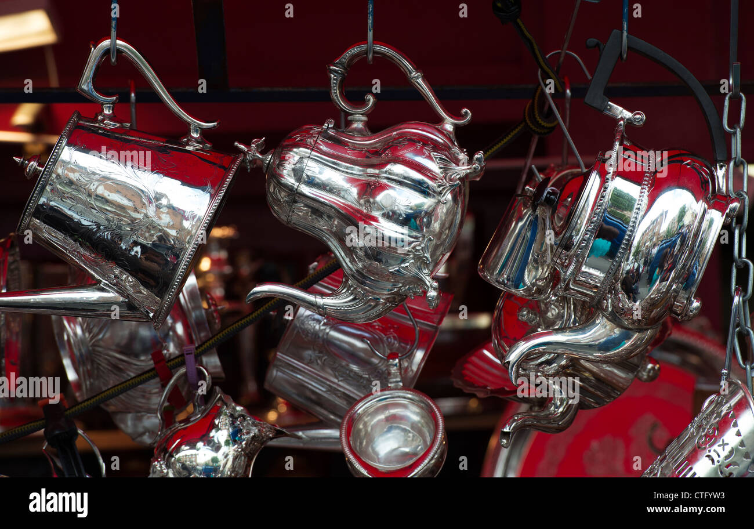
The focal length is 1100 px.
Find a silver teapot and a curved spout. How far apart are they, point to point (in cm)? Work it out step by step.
Silver teapot: pixel (608, 249), depth ~ 74.0 cm
Curved spout: pixel (583, 344), depth ~ 76.8 cm
Difference across the image ~ 6.7 cm
Depth difference = 76.8 - 74.0 = 2.8 cm
Total distance = sqrt(difference across the image**2 + depth difference**2) = sqrt(6.7**2 + 2.8**2) = 7.3 cm
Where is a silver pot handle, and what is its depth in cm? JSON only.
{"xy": [150, 78], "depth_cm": 78.1}
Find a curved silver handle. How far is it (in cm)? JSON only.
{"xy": [369, 100], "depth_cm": 78.9}
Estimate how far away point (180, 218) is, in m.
0.77
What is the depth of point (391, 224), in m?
0.74
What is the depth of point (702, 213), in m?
0.74
